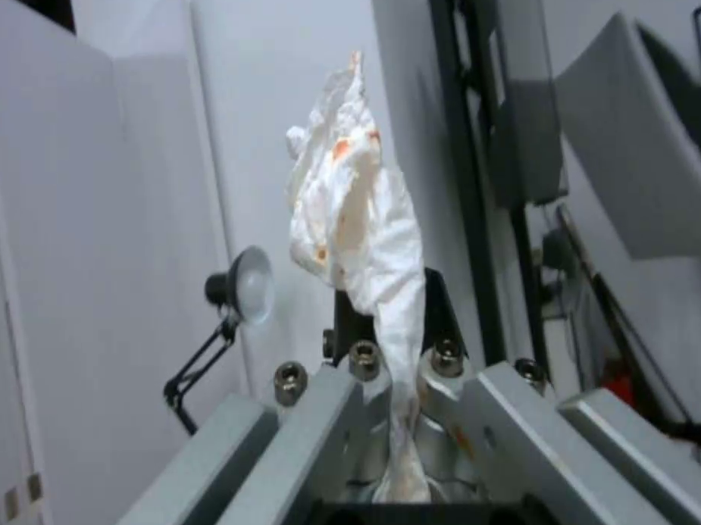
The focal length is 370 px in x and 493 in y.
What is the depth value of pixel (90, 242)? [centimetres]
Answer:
95.5cm
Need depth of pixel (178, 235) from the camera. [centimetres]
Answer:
105.6cm
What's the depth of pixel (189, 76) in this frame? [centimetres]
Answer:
96.8cm
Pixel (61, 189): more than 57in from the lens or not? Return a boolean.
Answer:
False
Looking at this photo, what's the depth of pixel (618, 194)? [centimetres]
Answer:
154.0cm
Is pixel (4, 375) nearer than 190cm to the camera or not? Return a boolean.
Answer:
True
